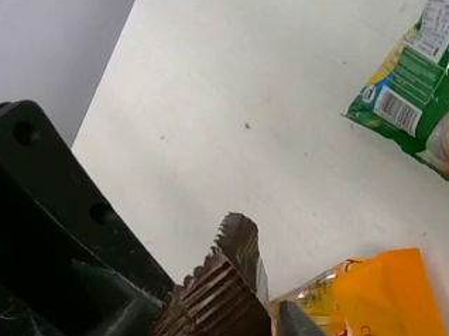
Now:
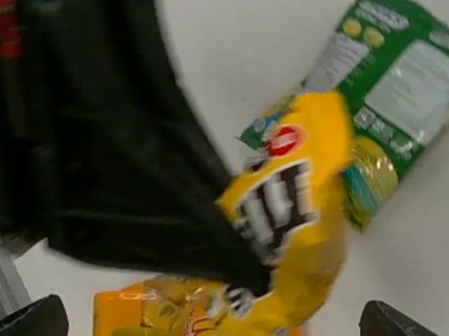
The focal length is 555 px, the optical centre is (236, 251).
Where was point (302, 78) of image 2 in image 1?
[416, 19]
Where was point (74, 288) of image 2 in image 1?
hidden
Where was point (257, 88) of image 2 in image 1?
[361, 45]
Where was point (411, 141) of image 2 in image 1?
out of view
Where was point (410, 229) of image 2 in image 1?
out of view
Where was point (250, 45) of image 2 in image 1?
out of view
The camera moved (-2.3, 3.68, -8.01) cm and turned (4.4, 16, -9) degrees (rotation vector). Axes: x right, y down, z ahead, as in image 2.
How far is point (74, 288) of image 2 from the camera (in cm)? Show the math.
In image 1: hidden, so can't triangulate
Estimated depth ~ 54.2 cm
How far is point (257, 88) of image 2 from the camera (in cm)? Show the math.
In image 1: (361, 45)
Lens distortion: small
Corrected for the turn = (361, 45) rotated by (-4.4, -16, 9) degrees = (229, 106)
Shift in x = 229 - 257 = -28 px
Pixels from centre = 229 - 236 = -7 px
Depth = (focal length * move right - pixels from centre * move ahead) / shift = (555 * (-2.3) - (-7) * (-8.01)) / (-28) = (-1276.5 - 56.07) / (-28) = -1332.57 / (-28) = 47.6 cm
